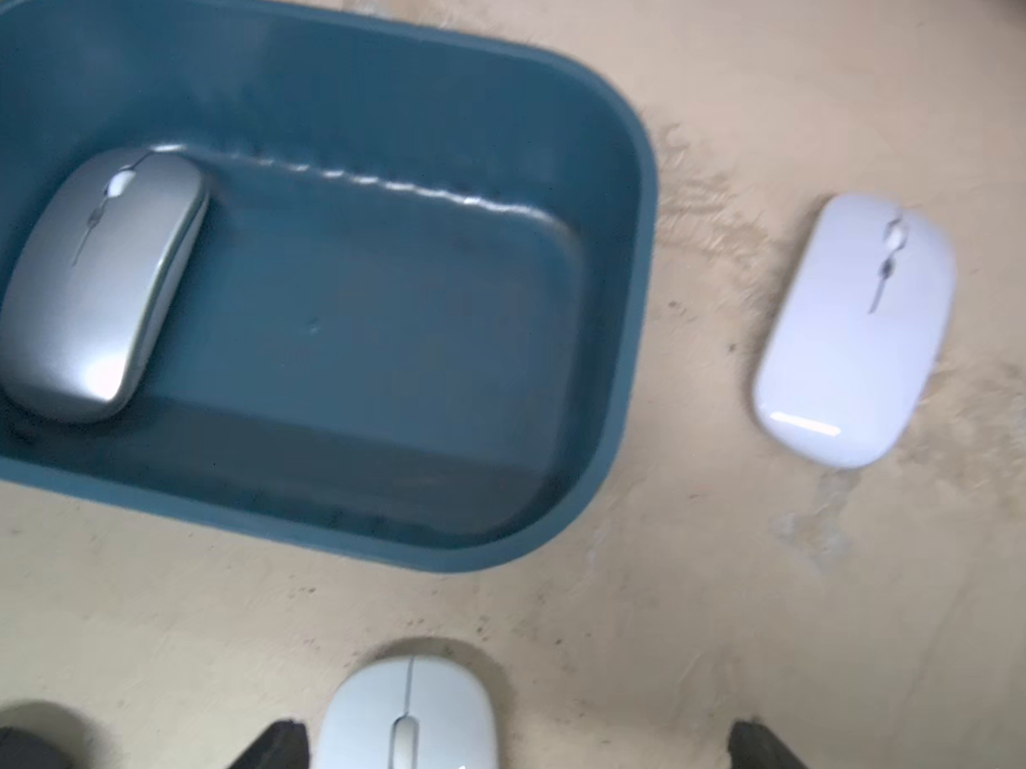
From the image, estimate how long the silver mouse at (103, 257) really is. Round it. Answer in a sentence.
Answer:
My estimate is 4 inches.
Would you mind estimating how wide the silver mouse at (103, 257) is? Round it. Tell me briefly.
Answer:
Approximately 2 inches.
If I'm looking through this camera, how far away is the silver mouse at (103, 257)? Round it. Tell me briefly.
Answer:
Estimated at 8 inches.
